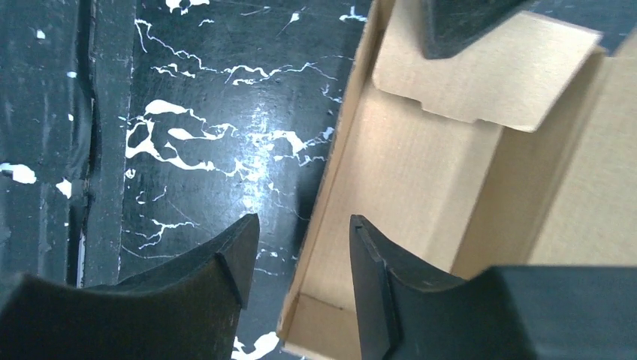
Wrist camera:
Q1. Which way, and how far, should the hand shift sideways to be centered on the cardboard at x=448, y=179? Reply in plain English.
A1. That's 8.7cm to the right.

Q2. How deep is the cardboard at x=448, y=179 relative to the fingertips, in the gripper's pointing direction? Reply in plain English.
A2. About 4.5cm.

